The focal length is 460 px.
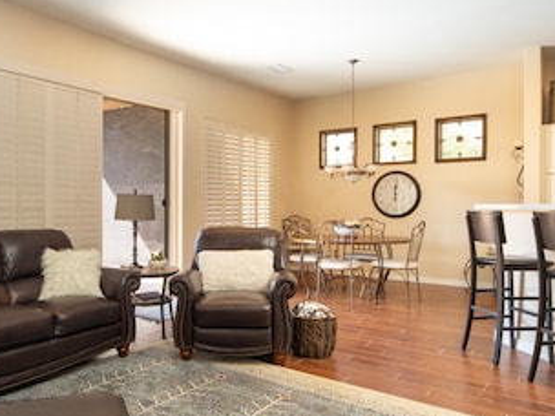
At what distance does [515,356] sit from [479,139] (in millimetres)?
3730

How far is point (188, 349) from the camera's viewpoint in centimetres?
329

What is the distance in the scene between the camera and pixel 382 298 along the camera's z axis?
5.77 meters

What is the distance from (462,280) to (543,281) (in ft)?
11.8

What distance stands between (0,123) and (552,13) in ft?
16.6

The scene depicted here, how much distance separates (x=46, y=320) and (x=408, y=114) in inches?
234

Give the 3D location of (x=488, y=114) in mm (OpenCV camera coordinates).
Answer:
(2734, -1264, 6638)

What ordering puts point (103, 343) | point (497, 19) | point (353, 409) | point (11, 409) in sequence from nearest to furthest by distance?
point (11, 409) → point (353, 409) → point (103, 343) → point (497, 19)

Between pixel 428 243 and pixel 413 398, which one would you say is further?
pixel 428 243

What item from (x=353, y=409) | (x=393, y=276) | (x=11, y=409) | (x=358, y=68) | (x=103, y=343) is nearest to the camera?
(x=11, y=409)

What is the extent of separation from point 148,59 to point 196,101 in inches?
35.2

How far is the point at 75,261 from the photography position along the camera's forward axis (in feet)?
10.9

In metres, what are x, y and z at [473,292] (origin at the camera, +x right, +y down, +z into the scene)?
(1.47, 0.66, 3.83)

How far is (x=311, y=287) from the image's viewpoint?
6.70 metres

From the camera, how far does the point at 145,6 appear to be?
153 inches

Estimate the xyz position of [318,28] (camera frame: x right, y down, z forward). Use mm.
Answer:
(366, -1815, 4713)

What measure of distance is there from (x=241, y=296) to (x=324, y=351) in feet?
2.36

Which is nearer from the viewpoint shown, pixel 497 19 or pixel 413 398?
pixel 413 398

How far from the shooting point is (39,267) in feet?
10.8

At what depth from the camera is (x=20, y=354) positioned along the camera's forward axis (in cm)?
257

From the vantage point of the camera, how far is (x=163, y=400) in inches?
102

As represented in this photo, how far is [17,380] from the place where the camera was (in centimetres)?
255

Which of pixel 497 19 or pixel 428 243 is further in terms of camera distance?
pixel 428 243
